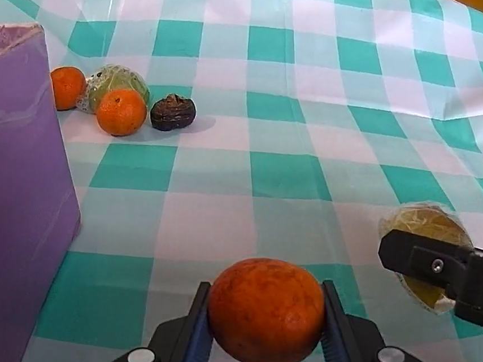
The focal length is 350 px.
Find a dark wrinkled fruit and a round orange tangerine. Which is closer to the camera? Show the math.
Dark wrinkled fruit: pixel (172, 112), depth ≈ 27.6 cm
Round orange tangerine: pixel (267, 313), depth ≈ 9.7 cm
Compare the depths: 9.7 < 27.6
Closer to the camera: round orange tangerine
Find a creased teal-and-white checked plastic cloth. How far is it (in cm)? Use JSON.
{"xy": [326, 73], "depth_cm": 39.7}
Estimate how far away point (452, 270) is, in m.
0.118
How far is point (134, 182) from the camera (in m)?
0.231
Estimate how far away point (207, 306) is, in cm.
10.6
